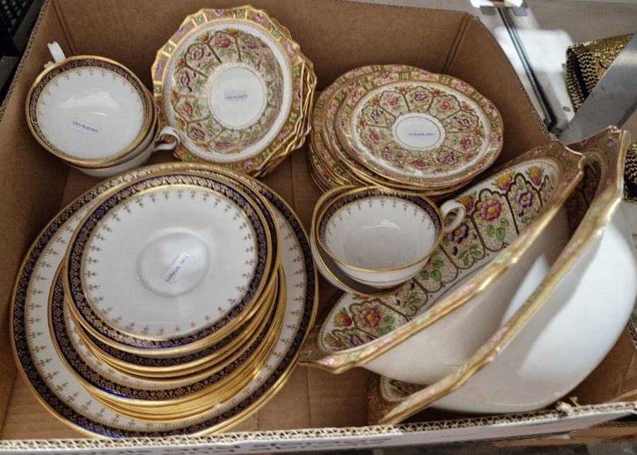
Question: How long is the white teacup with gold rim at 383,232, as best you can tell in metres? Tell me briefly.
Answer: 0.118m, roughly.

Question: Quick one: is the white teacup with gold rim at 383,232 under 0.1m wide? Return a boolean.
Answer: True

Question: Looking at the picture, what's the actual width of the gilt rimmed plate at 76,395 in metres? Tell me briefly.
Answer: Roughly 0.223m.

Question: Can you measure the white teacup with gold rim at 383,232 to the gilt rimmed plate at 76,395 in metres? Tell me briefly.
Answer: Roughly 0.263m in a straight line.

